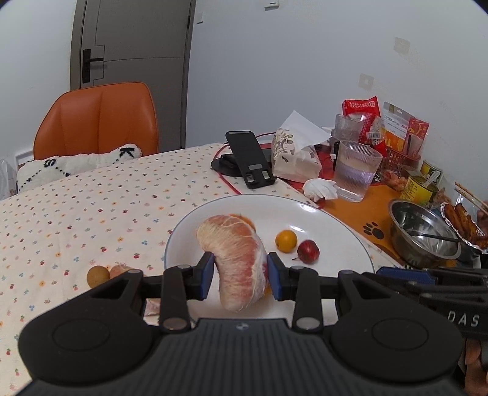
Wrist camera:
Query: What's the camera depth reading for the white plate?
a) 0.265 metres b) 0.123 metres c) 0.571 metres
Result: a)
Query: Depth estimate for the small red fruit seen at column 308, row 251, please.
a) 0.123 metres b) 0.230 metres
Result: b)
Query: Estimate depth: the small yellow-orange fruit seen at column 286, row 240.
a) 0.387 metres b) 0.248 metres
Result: b)
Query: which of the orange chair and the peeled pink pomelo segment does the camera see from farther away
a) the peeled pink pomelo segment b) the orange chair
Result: b)
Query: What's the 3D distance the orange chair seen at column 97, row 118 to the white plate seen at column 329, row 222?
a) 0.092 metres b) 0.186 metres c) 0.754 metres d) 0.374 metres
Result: c)
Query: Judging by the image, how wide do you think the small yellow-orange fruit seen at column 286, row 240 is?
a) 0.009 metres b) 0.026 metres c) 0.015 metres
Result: b)
